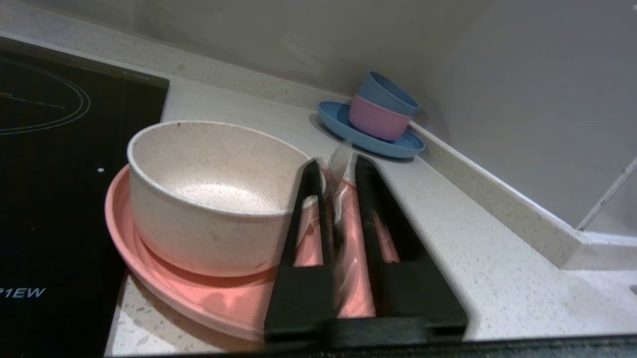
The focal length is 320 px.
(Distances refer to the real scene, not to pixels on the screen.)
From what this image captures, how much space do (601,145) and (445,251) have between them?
0.24 metres

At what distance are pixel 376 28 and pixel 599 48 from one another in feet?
1.19

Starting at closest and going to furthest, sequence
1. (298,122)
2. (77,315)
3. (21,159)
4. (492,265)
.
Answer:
(77,315) → (21,159) → (492,265) → (298,122)

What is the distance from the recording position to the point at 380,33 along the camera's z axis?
0.64 metres

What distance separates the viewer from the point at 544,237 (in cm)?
39.9

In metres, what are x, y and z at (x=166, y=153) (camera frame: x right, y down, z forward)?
(-0.095, -0.018, 0.204)

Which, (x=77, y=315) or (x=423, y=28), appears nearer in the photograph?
(x=77, y=315)

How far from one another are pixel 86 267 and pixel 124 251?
1.37 inches

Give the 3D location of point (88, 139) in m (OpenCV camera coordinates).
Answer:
(-0.192, -0.035, 0.270)

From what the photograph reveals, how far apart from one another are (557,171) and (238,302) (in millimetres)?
435

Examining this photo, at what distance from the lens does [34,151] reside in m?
0.23

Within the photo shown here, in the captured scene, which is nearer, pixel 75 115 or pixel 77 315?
pixel 77 315

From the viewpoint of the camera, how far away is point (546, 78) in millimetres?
439

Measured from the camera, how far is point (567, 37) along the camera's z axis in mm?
416

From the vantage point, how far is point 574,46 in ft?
1.34

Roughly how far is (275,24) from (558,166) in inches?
19.36

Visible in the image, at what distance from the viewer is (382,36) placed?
2.119 ft

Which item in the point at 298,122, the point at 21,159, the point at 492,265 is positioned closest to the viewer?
the point at 21,159

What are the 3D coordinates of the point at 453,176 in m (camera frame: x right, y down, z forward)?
(0.231, -0.008, 0.548)

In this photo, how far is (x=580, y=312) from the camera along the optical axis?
0.30m

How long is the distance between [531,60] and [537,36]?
33 mm

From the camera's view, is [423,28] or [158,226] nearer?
[158,226]

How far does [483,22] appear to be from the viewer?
1.807ft
